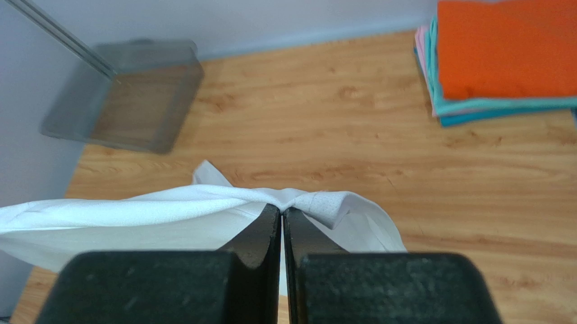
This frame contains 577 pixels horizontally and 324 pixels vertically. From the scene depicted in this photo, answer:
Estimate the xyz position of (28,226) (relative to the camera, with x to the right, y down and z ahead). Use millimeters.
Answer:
(-169, 43, 189)

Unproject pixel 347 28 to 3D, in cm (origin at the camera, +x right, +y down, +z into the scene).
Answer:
(14.6, -30.8, 66.9)

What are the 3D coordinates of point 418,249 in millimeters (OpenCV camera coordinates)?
(212, 141, 458)

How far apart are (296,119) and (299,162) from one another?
0.102 metres

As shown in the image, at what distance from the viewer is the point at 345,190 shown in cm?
53.3

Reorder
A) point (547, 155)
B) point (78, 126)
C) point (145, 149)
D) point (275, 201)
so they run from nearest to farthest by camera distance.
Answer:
point (275, 201)
point (547, 155)
point (145, 149)
point (78, 126)

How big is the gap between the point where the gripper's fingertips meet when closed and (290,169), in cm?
43.7

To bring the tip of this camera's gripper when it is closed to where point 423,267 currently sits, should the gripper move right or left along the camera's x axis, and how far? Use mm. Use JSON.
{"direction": "right", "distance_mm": 16}

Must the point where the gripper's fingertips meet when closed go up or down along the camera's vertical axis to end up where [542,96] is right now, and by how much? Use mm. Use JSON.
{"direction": "up", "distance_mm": 112}

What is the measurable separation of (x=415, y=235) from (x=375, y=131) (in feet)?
0.669

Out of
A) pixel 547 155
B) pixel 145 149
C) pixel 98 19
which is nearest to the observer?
pixel 547 155

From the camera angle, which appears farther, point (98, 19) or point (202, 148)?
point (98, 19)

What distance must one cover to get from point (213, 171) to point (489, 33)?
568 mm

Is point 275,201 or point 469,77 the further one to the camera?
point 469,77

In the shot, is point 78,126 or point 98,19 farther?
point 78,126

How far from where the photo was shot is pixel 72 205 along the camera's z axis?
17.8 cm

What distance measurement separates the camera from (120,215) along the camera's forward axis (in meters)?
0.172

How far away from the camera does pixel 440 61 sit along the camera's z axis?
46.9 cm

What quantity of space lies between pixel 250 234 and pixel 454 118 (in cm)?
52.2

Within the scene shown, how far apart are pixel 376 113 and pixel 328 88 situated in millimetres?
124

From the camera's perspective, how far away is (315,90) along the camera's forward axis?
0.645 metres

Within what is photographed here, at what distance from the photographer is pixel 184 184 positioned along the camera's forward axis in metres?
0.655

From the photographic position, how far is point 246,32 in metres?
0.727

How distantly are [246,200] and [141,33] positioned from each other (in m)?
0.808

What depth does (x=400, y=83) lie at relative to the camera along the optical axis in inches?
23.00

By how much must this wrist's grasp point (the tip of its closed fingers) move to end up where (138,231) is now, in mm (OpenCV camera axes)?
(-90, 27, 30)

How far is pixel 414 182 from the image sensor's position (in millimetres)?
500
